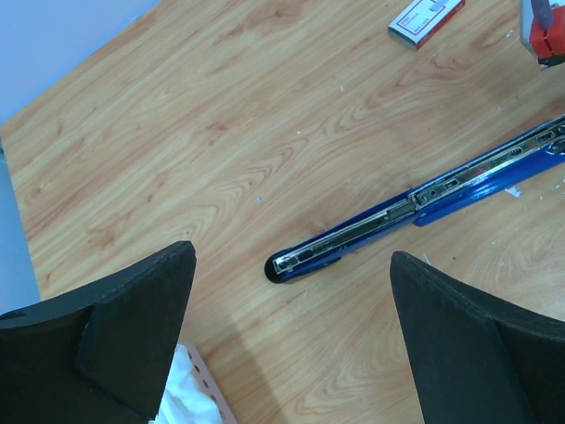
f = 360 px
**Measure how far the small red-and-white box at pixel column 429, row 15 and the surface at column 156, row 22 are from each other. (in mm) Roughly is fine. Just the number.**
357

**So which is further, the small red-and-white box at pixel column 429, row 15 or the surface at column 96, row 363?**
small red-and-white box at pixel column 429, row 15

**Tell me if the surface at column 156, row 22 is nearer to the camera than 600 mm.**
yes

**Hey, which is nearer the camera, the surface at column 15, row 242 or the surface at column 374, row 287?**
surface at column 374, row 287

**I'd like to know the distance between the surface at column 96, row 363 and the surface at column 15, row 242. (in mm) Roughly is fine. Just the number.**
513

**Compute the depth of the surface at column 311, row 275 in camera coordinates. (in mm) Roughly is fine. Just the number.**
339

